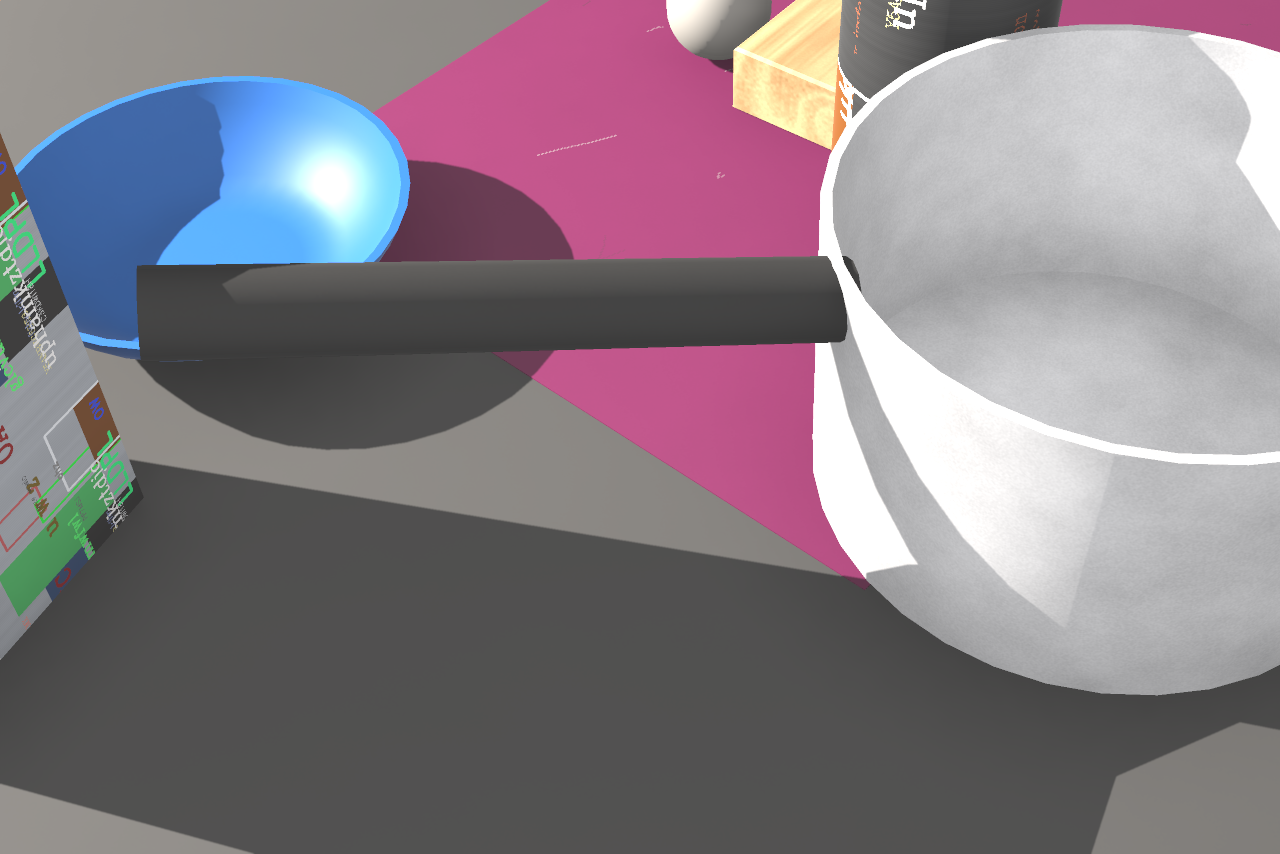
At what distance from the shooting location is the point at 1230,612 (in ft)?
1.32

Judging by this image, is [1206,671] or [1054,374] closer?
[1206,671]

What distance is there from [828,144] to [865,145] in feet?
0.44

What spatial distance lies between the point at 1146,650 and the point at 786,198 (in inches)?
8.75

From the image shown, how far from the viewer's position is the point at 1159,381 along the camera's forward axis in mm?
501

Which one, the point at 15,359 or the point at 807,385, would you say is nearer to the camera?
the point at 15,359

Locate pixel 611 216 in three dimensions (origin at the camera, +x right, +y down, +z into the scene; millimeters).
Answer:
(-10, -73, 567)

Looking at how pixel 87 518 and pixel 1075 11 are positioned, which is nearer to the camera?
pixel 87 518

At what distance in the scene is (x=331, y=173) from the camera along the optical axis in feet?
1.86

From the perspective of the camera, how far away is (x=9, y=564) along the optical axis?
0.44 meters

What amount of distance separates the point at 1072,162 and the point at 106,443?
0.30 metres

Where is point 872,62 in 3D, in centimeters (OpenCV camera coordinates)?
(7.0, -11.0, 49.1)

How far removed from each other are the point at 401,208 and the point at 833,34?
0.18 m

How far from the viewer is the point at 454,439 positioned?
19.64 inches

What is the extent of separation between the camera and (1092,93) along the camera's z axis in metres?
0.49

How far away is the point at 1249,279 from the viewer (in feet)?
1.66

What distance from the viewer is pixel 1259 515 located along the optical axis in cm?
37.2
